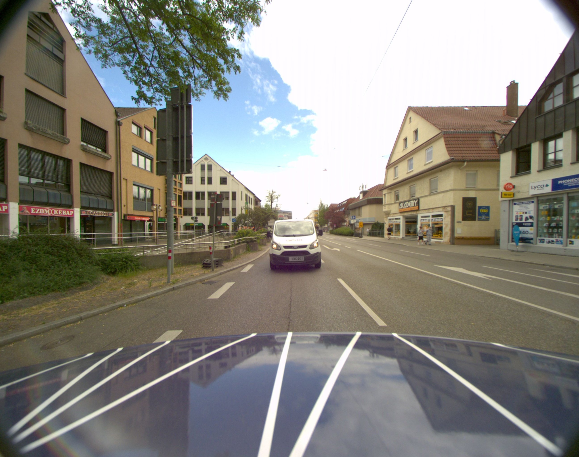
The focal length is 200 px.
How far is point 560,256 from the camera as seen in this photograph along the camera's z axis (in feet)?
34.2

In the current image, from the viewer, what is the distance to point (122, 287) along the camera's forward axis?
19.1 ft

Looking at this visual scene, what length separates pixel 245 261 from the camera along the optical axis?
34.7ft

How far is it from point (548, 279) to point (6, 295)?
14.1 m

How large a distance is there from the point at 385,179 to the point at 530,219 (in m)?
18.5

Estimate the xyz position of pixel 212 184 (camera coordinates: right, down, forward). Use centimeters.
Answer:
(-1622, -958, 4246)

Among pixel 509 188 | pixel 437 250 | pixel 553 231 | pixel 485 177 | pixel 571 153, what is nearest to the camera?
pixel 571 153

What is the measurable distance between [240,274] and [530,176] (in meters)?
16.9

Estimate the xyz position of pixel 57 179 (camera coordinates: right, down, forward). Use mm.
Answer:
(-15520, -3444, 13529)

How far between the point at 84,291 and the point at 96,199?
1560cm

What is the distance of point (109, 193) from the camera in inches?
683

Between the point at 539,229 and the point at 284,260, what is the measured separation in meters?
14.9

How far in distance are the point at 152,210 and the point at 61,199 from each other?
906 cm

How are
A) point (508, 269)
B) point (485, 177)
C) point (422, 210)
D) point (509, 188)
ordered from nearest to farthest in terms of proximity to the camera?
point (508, 269), point (509, 188), point (485, 177), point (422, 210)

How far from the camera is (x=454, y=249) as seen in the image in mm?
15226

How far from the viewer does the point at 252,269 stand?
8681mm

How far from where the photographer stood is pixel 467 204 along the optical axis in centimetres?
1711

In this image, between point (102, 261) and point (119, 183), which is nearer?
point (102, 261)

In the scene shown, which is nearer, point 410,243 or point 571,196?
point 571,196

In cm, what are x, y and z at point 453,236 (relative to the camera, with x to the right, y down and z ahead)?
(1376, 48, 1721)

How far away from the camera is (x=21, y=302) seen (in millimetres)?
4046

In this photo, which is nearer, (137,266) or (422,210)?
(137,266)

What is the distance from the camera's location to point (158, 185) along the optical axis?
23494 mm
